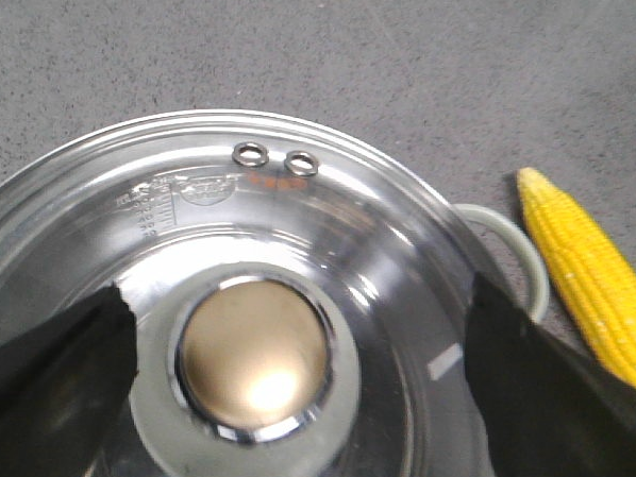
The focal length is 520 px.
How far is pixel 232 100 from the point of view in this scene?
1.369 feet

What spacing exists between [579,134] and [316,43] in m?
0.253

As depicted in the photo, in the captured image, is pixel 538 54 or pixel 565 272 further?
pixel 538 54

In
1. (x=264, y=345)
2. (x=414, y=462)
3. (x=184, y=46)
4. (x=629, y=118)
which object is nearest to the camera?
(x=264, y=345)

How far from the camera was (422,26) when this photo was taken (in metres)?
0.500

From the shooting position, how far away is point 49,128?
376 millimetres

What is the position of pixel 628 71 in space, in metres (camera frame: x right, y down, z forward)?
(0.314, -0.170, 0.527)

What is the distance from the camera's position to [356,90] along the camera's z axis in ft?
1.468

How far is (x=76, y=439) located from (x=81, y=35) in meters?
0.413

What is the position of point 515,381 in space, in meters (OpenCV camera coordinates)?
(0.033, 0.024, 0.089)

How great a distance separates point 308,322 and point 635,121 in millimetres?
481

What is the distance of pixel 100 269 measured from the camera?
26.6cm

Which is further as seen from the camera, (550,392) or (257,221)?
(257,221)

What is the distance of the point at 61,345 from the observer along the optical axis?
8.1 cm

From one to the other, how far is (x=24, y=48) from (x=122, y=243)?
0.785 ft

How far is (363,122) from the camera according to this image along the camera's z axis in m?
0.434

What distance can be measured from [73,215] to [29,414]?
0.570 ft

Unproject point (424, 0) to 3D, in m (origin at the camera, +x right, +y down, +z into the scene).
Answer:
(0.107, -0.240, 0.517)

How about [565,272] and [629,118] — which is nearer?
[565,272]

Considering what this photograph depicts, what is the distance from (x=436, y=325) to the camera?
24.7cm

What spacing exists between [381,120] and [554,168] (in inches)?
6.16

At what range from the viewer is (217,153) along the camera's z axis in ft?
0.810

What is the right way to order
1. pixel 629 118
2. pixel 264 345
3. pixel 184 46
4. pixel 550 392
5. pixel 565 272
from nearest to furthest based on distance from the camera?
pixel 550 392, pixel 264 345, pixel 565 272, pixel 184 46, pixel 629 118
